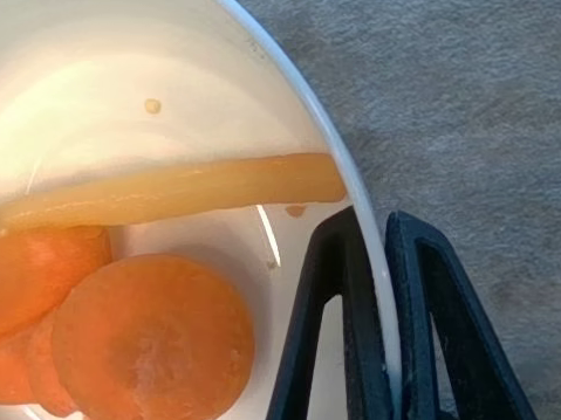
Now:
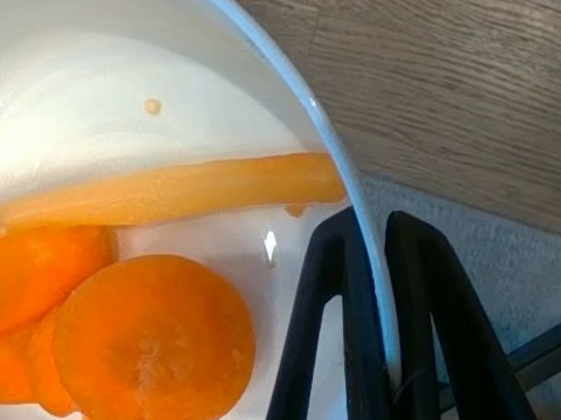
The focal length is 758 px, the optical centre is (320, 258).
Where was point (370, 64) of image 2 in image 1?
out of view
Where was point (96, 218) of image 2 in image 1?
moved
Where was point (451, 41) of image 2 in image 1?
out of view
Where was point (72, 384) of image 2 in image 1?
moved
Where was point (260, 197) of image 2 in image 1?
moved
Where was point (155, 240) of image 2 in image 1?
moved
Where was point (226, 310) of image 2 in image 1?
moved
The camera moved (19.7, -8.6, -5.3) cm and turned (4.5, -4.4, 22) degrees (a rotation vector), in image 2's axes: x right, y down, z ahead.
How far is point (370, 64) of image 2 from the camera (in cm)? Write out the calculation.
In image 1: out of view, so can't triangulate
Depth by eye ≈ 75.1 cm
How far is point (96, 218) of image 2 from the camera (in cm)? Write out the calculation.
In image 1: it moved, so can't triangulate
Depth by eye ≈ 14.0 cm
